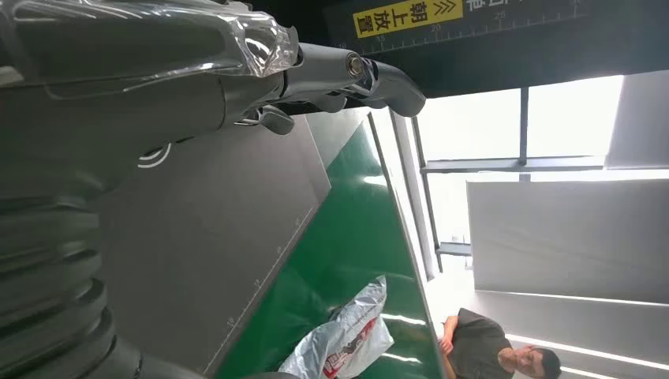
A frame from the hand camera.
What's the camera's distance to the point at [511, 24]?
approximately 26 cm

What's the camera's distance to the point at [633, 20]?
approximately 23 cm

I need to know if the point at [513, 20] is closer than 50 cm to the camera. Answer yes or no.
yes

